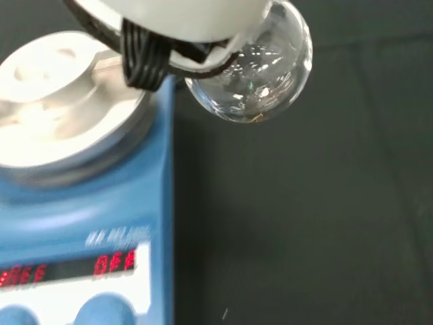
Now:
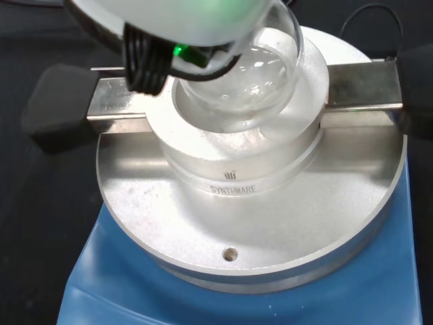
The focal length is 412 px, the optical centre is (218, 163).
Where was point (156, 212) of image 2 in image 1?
[4, 143]
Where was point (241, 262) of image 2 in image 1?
[52, 154]
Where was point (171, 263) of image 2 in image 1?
[12, 163]
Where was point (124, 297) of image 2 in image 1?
out of view
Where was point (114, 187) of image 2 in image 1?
out of view
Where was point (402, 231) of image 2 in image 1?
[159, 139]
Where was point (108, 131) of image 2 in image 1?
out of view
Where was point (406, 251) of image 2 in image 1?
[159, 147]
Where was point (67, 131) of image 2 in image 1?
out of view
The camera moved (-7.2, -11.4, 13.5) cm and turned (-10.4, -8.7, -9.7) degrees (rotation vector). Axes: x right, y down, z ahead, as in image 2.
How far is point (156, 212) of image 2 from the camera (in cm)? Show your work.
Same point in image 1: (4, 143)
Lens distortion: small
With the camera's turn undone = (4, 143) rotated by (10.4, 8.7, 9.7) degrees = (85, 40)
Shift in y = 40 - 212 = -172 px
Pixels from centre = 40 - 163 = -123 px
Depth = (focal length · move down - pixels from centre · move ahead) / shift = (412 · (-11.4) - (-123) · 13.5) / (-172) = (-4696.8 - (-1660.5)) / (-172) = -3036.3 / (-172) = 17.7 cm
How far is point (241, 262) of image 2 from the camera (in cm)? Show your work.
Same point in image 1: (52, 154)
Lens distortion: small
With the camera's turn undone = (52, 154) rotated by (10.4, 8.7, 9.7) degrees = (128, 58)
Shift in y = 58 - 262 = -204 px
Pixels from centre = 58 - 163 = -105 px
Depth = (focal length · move down - pixels from centre · move ahead) / shift = (412 · (-11.4) - (-105) · 13.5) / (-204) = (-4696.8 - (-1417.5)) / (-204) = -3279.3 / (-204) = 16.1 cm
